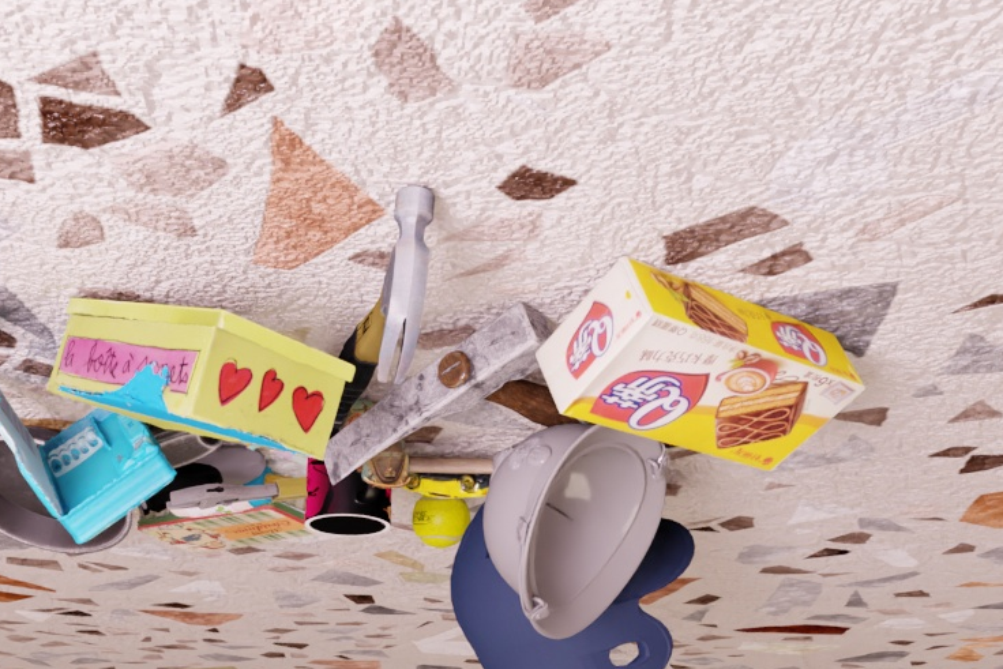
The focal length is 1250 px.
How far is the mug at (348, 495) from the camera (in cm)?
118.2
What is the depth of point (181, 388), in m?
0.86
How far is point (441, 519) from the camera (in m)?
1.36
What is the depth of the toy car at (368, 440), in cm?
110.1
